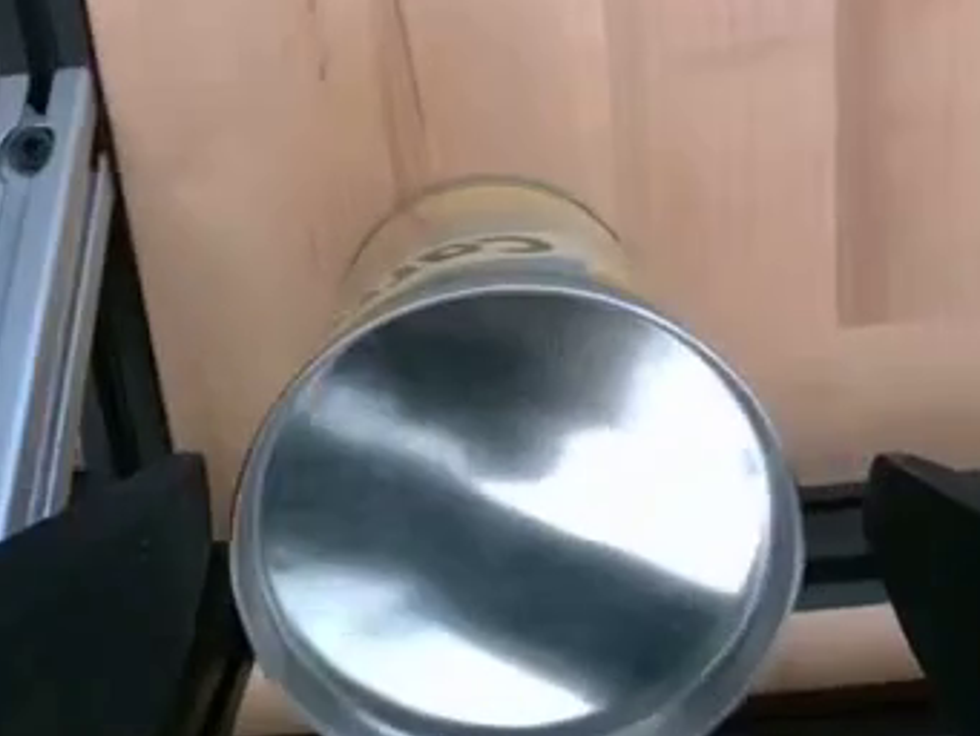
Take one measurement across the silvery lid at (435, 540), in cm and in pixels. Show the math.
Physical span ≈ 6.6 cm
Edges: (237, 540), (800, 540)
Apparent span = 800 - 237 = 563 px
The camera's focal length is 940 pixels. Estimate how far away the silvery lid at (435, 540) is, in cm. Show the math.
Depth = focal length · physical span / apparent span = 940 · 6.6 / 563 = 11.0 cm
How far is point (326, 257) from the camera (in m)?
0.201
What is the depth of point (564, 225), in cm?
17.0
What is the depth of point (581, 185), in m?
0.197
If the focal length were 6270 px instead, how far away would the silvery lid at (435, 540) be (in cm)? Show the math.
Depth = focal length · physical span / apparent span = 6270 · 6.6 / 563 = 73.5 cm
